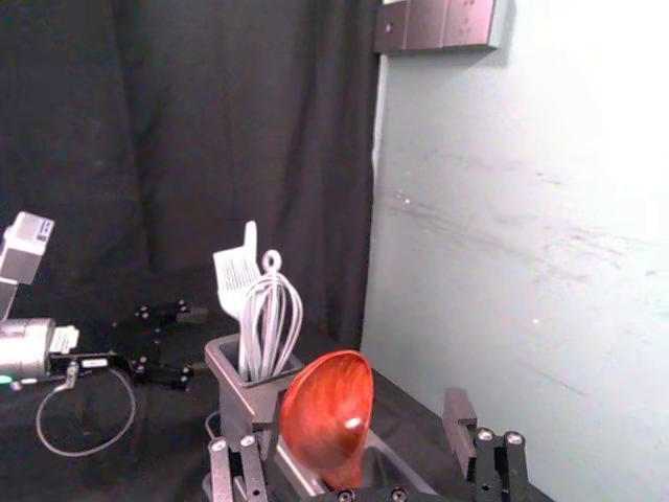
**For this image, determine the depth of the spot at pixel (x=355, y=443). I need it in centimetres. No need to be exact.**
around 23 cm

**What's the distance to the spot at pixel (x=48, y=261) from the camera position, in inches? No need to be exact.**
around 29 in

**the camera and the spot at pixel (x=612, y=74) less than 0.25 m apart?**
no

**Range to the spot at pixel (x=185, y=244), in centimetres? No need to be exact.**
around 88 cm

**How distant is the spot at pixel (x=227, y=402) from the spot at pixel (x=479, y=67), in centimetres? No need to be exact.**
around 68 cm

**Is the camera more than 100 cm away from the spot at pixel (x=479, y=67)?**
no

